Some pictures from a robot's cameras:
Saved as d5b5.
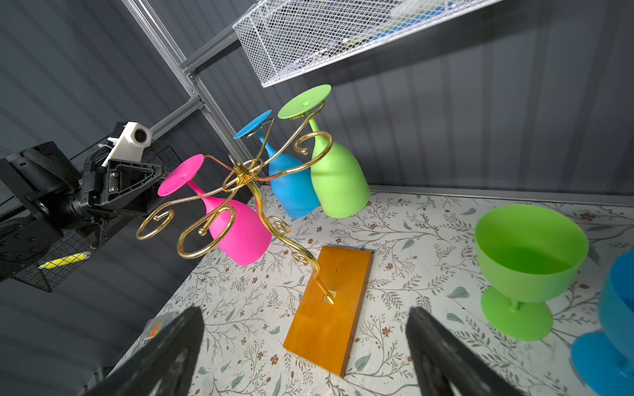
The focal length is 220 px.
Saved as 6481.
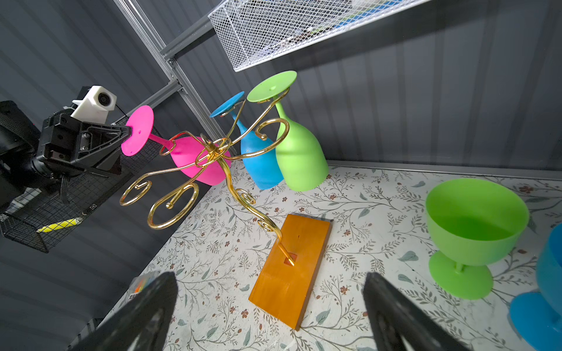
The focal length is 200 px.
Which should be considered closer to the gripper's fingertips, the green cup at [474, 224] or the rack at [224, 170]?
The rack.
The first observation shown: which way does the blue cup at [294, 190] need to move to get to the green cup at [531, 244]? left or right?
Right.
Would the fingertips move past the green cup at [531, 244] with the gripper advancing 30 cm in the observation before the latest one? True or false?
True.
